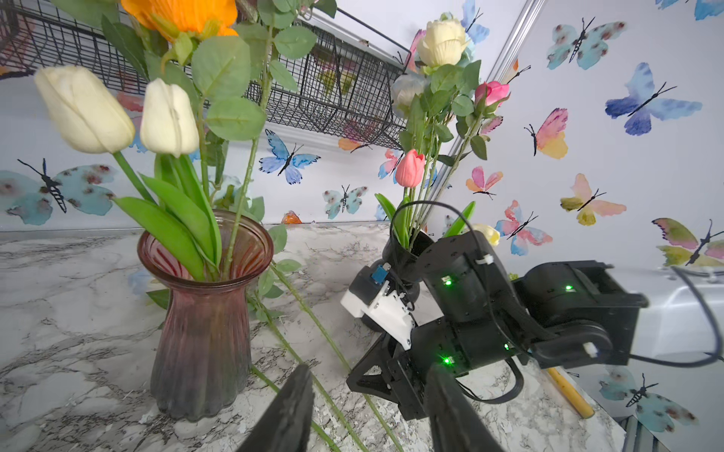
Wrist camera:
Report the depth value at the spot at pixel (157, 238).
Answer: 192 mm
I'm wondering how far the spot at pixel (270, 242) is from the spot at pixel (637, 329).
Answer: 297 mm
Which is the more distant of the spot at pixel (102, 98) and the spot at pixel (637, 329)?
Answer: the spot at pixel (637, 329)
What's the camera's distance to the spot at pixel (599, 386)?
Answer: 628 mm
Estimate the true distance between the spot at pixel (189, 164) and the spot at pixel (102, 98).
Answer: 57 mm
